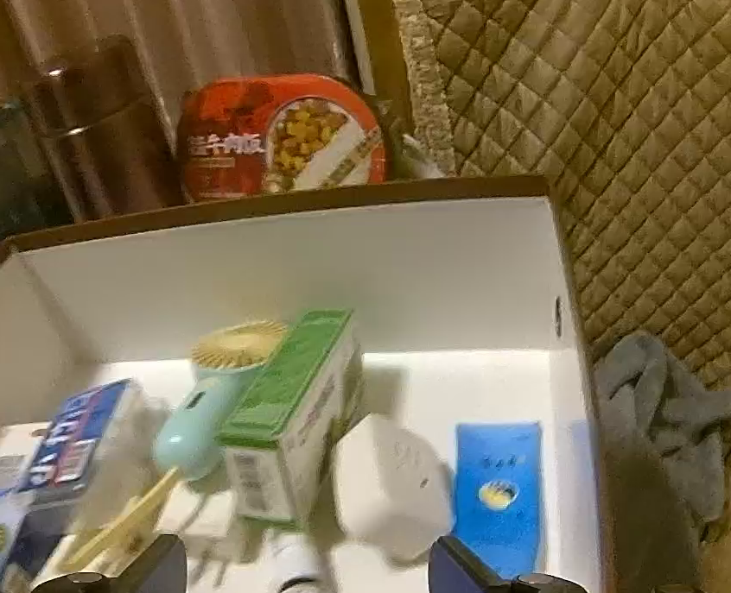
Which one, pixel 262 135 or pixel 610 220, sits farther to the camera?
pixel 610 220

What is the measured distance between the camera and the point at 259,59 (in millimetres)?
1384

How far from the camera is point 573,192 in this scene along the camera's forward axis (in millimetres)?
596

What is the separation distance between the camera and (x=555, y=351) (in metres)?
0.343

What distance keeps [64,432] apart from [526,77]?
47.0 cm

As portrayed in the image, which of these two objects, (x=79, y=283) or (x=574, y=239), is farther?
(x=574, y=239)

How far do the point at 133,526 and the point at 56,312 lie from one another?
0.654 feet

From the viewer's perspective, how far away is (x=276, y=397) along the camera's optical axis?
284mm

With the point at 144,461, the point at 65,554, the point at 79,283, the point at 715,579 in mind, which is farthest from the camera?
the point at 715,579

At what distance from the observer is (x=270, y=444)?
260 mm

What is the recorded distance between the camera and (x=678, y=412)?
60.1 cm

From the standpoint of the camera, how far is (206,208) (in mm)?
354

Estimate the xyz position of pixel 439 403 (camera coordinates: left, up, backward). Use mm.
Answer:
(-42, -60, -363)

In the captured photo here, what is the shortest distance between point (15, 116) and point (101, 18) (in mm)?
955

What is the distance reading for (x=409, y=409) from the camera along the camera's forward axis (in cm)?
36.2

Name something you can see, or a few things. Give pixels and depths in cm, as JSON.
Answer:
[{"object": "grey-blue cloth", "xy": [664, 419], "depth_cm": 59.9}, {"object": "box", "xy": [276, 206], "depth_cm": 34.7}, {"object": "white adapter", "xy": [386, 488], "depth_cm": 26.7}]

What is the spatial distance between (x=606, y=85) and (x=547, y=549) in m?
0.436

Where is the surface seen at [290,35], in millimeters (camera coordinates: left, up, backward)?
(160, 609, -1412)
